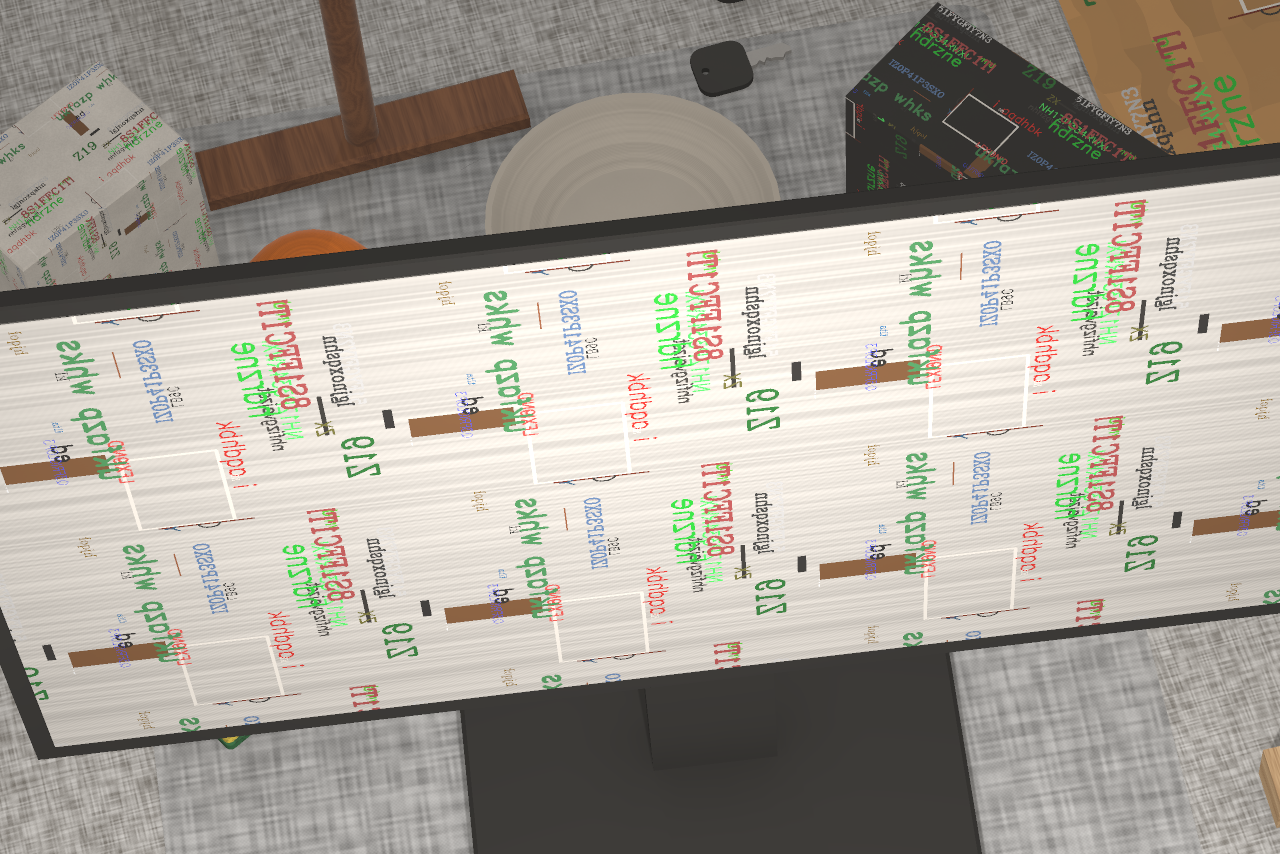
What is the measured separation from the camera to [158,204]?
6.086 feet

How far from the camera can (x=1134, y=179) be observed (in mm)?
1449

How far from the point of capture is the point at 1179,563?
1701 millimetres

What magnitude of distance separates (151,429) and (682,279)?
206mm

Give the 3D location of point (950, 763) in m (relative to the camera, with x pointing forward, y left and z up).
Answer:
(1.835, -0.137, -0.148)

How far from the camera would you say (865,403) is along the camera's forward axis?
1.561m

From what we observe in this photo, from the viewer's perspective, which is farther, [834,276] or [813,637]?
[813,637]

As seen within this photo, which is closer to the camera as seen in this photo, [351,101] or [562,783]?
[562,783]

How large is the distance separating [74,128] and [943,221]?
1.742ft

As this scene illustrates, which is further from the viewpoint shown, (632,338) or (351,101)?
(351,101)

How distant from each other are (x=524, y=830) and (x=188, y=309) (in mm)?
446

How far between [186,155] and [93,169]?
42mm

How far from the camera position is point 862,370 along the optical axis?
5.053 feet

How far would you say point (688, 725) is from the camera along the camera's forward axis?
71.05 inches

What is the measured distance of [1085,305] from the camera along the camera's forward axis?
1.517 m

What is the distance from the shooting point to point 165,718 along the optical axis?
172.3 centimetres

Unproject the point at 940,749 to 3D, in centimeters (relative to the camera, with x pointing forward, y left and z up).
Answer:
(183.9, -13.2, -14.2)
